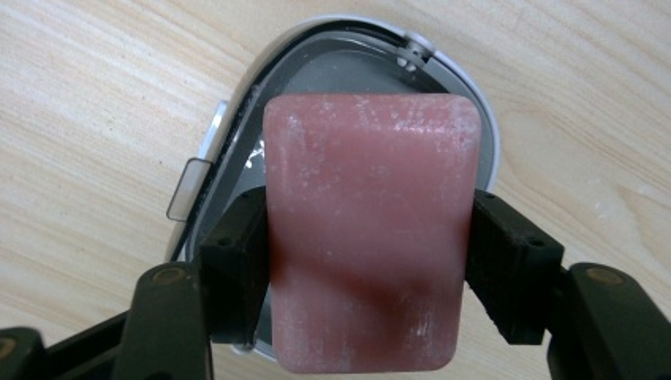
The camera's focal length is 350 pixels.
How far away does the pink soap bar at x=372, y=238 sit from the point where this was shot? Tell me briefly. The range from the camera to the pink soap bar at x=372, y=238 is 0.082 m.
